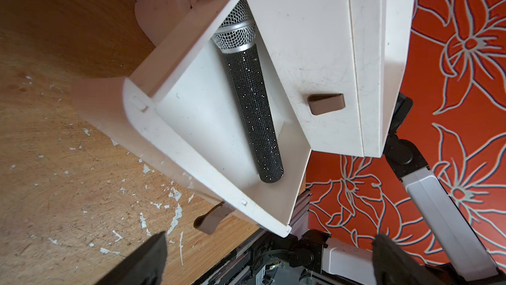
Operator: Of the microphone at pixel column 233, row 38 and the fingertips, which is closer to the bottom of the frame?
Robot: The fingertips
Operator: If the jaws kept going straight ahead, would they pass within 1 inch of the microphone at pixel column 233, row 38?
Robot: Nope
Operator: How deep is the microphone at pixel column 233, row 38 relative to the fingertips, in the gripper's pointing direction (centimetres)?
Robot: Roughly 14.9 centimetres
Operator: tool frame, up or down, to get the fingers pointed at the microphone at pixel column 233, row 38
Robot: Up
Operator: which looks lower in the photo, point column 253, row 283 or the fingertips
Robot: Point column 253, row 283
